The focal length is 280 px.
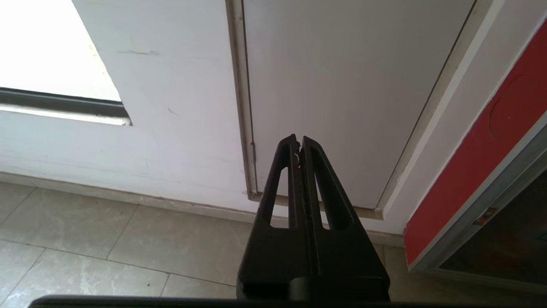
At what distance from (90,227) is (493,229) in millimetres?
1567

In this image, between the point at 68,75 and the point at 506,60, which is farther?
the point at 68,75

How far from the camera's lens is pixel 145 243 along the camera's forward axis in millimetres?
1251

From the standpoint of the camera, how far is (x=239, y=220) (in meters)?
1.323

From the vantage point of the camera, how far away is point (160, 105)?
913 mm

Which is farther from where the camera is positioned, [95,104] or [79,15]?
[95,104]

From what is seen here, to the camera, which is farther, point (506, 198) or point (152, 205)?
point (152, 205)

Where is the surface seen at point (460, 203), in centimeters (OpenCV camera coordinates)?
(50.1, 12.9, 75.7)

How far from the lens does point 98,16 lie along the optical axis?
2.388ft

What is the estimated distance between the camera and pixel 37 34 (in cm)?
88.3

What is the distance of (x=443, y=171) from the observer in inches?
34.28

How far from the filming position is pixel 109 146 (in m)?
1.115

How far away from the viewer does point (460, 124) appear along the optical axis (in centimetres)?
75.9

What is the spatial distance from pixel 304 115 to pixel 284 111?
6.4 centimetres

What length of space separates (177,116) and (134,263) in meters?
0.701

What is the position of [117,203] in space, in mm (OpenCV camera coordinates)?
(-787, 236, 1392)

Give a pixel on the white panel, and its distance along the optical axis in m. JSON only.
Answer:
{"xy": [341, 85], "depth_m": 0.780}

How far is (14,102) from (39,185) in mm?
544
